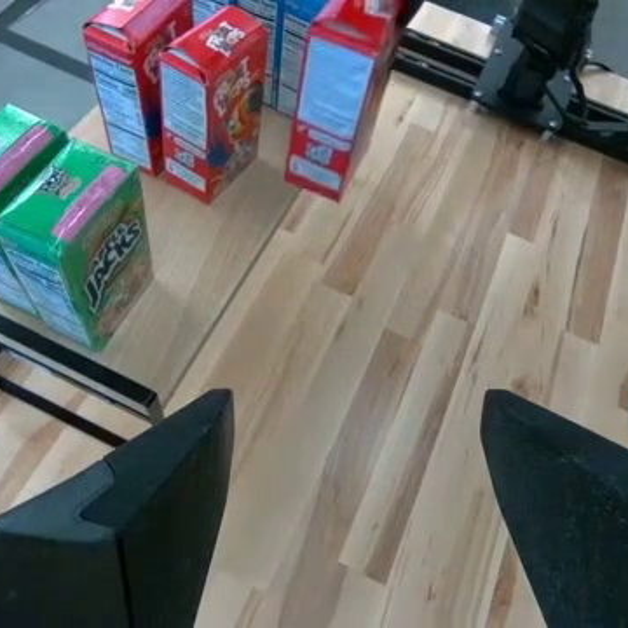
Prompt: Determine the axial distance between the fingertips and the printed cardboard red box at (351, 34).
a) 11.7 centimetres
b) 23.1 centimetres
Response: b)

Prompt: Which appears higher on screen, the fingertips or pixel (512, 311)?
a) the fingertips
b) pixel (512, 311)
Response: b)

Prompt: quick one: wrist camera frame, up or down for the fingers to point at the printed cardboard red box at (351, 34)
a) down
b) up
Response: b)

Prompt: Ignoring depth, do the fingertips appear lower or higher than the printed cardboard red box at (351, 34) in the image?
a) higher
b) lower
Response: b)

